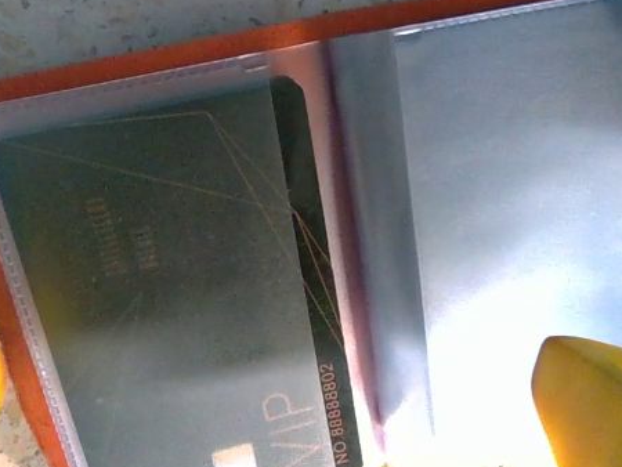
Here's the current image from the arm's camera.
In the left-right direction, how far is the card holder seen at (507, 154) from the fingers in centimetres?
right 4.5 cm
how much further does the gripper need to advance to be level with the card holder seen at (507, 154)
Measure in centimetres.
2.5 cm
What's the vertical misalignment between the gripper heading and the card holder seen at (507, 154), seen in the wrist cam in centimetres?
up 2.9 cm
